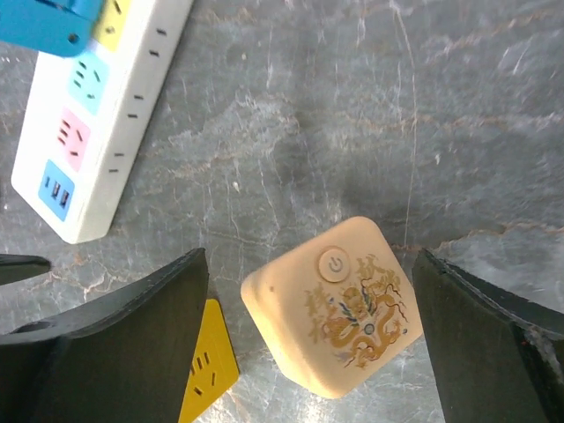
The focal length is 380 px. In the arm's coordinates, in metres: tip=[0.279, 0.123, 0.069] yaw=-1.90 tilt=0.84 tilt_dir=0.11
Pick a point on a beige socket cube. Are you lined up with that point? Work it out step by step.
Beige socket cube: at (335, 308)
Going straight down, the gripper lands at: (310, 255)
Error right in the image ≈ 0.012 m
Error up in the image ≈ -0.018 m
Image right, in the arm's axes = (cos(yaw), sin(yaw)) = (cos(-1.90), sin(-1.90)) = (-0.323, -0.946)
Image up, in the arm's axes = (-sin(yaw), cos(yaw)) = (0.946, -0.323)
Move = error right × image right + error up × image up = 0.012 × (-0.323, -0.946) + (-0.018) × (0.946, -0.323) = (-0.021, -0.006) m
Target = tip + move = (0.279, 0.123) + (-0.021, -0.006) = (0.258, 0.117) m
Distance to move = √((-0.021)² + (-0.006)²) = 0.022 m
Lined up (within 0.02 m)? 0.022 ≥ 0.02, so no
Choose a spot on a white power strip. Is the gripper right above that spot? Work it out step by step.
White power strip: at (93, 115)
Going straight down, the gripper lands at: (310, 255)
Error right in the image ≈ -0.161 m
Error up in the image ≈ 0.063 m
Image right, in the arm's axes = (cos(yaw), sin(yaw)) = (cos(-1.90), sin(-1.90)) = (-0.323, -0.946)
Image up, in the arm's axes = (-sin(yaw), cos(yaw)) = (0.946, -0.323)
Move = error right × image right + error up × image up = -0.161 × (-0.323, -0.946) + 0.063 × (0.946, -0.323) = (0.112, 0.132) m
Target = tip + move = (0.279, 0.123) + (0.112, 0.132) = (0.391, 0.255) m
Distance to move = √(0.112² + 0.132²) = 0.173 m
Lined up (within 0.02 m)? 0.173 ≥ 0.02, so no
